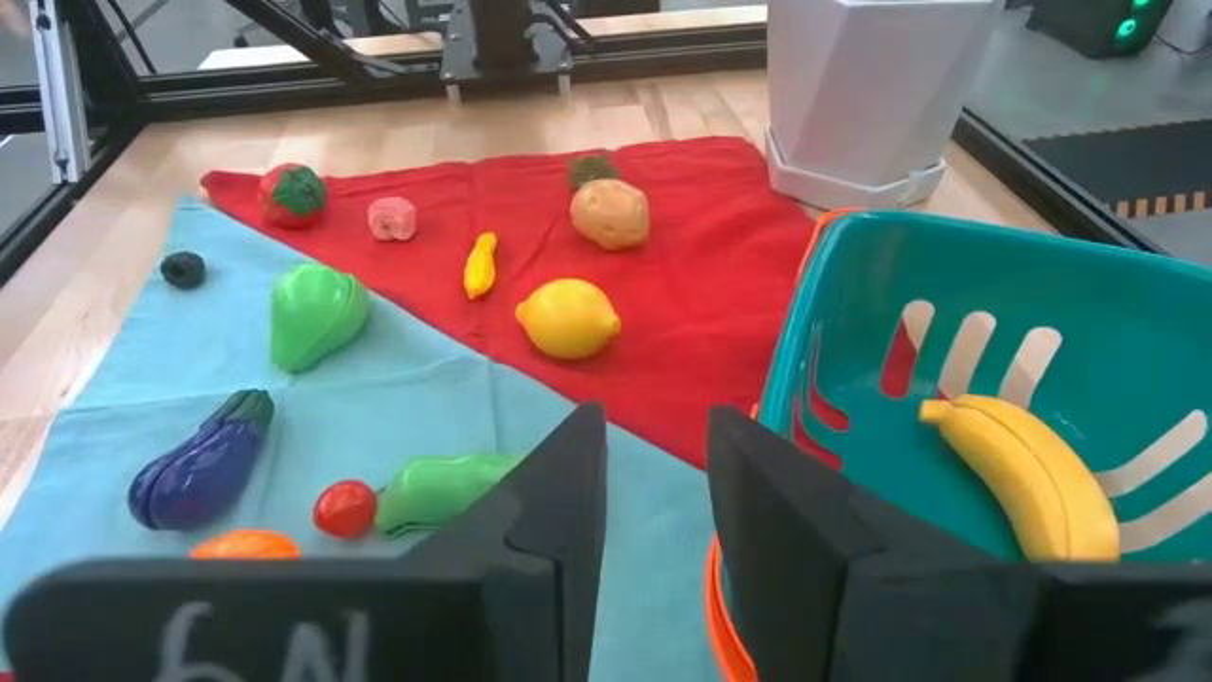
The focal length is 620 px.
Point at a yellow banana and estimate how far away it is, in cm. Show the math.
Pixel: (1002, 465)
Endpoints: (996, 499), (1067, 445)
Size in pixels = sqrt((1067 - 996)**2 + (499 - 445)**2) = 89 px
Actual size ~ 3.6 cm
Depth = focal length * actual size / size in pixels = 620 * 3.6 / 89 = 25.1 cm
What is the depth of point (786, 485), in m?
0.076
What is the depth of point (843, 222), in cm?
26.9
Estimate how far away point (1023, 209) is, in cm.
42.9
